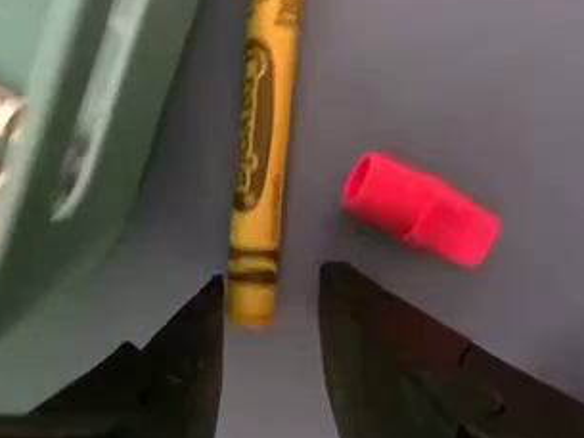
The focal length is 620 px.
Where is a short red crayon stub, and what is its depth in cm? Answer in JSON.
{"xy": [424, 209], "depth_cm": 9.6}
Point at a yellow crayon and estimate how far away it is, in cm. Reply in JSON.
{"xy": [263, 64], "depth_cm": 10.3}
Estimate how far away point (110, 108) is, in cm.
8.0
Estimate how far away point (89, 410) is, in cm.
5.8
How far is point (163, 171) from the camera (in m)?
0.114
